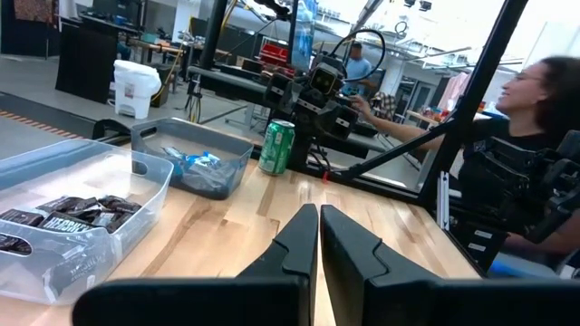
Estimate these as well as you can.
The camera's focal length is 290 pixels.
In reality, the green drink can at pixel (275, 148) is 2.4 in wide.
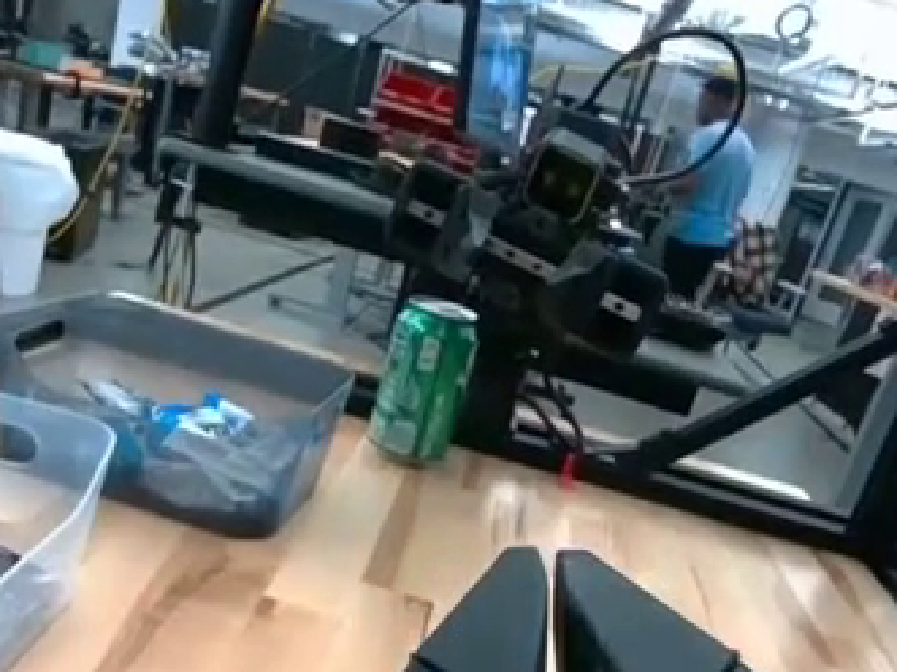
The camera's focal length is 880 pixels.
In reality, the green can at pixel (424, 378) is 2.4 in wide.
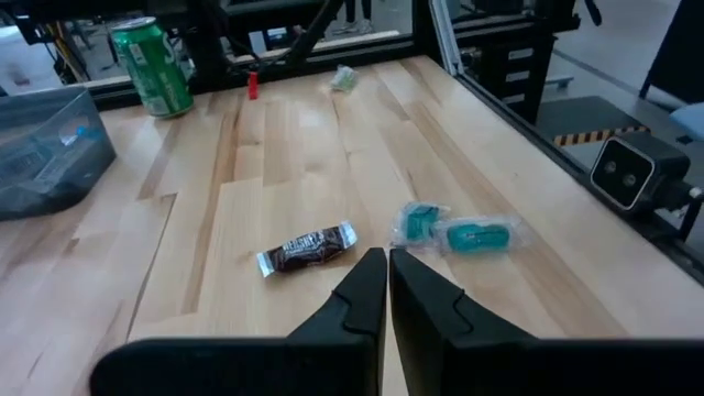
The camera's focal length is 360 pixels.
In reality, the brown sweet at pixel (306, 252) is 0.9 in wide.
